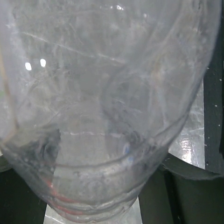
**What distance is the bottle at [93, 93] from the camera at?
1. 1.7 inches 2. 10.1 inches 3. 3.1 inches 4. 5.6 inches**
2.

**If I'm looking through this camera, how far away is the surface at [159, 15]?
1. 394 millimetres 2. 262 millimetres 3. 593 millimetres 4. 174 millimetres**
2.

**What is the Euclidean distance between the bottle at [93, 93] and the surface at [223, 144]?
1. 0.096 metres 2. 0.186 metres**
2.

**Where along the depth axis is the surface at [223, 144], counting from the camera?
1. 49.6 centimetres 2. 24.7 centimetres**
2.

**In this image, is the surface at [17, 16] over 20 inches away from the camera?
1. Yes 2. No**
2.

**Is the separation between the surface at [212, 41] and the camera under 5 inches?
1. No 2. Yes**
1.

